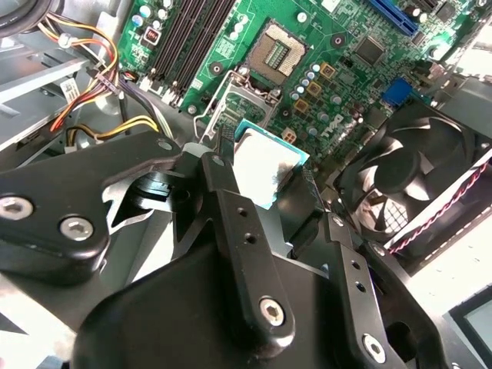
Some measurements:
Does a 3 inches opening suffice to grasp the square metal-framed socket across its width? yes
From this vantage point, how far off is the black fan in inches? About 7.7 inches.
What's the camera depth reading for the cpu in inches? About 5.7 inches.
